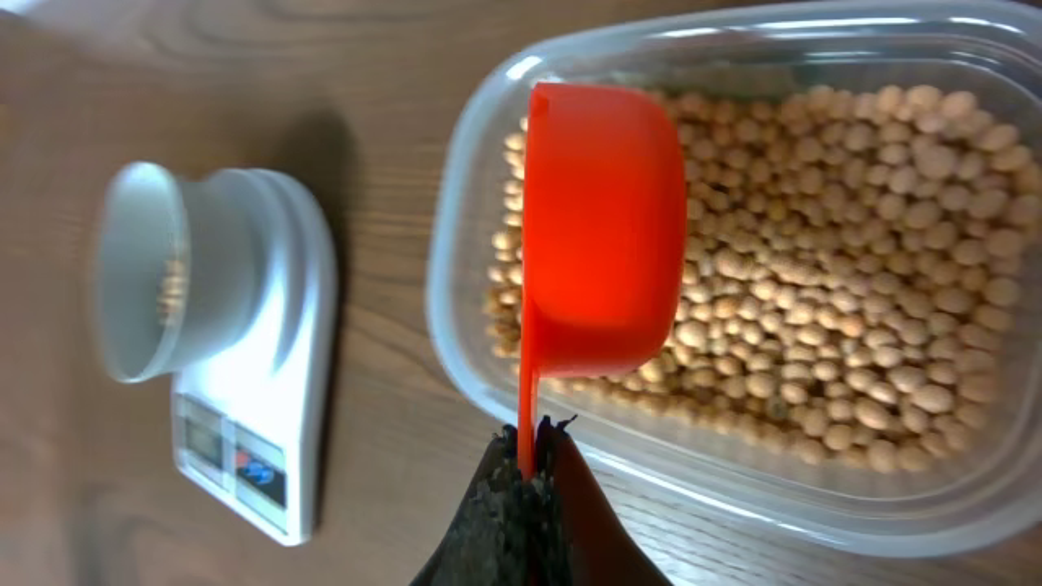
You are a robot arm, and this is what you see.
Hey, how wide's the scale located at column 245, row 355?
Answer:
13.3 centimetres
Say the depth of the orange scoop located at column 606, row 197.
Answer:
9.4 centimetres
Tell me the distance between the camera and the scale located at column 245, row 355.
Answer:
30.2 centimetres
